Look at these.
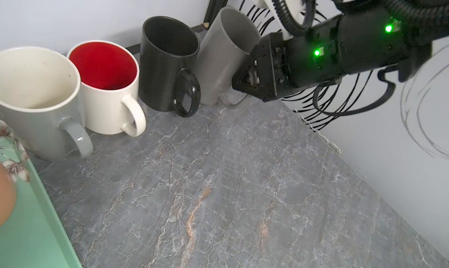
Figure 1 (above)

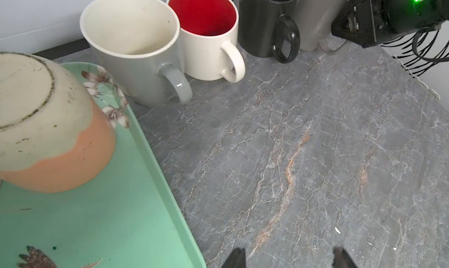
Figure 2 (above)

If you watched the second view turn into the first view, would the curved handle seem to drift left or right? Left
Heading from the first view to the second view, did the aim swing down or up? Down
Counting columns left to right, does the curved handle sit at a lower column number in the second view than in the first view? No
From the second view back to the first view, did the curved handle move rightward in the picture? No
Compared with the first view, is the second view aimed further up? No
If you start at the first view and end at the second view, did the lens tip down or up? Down
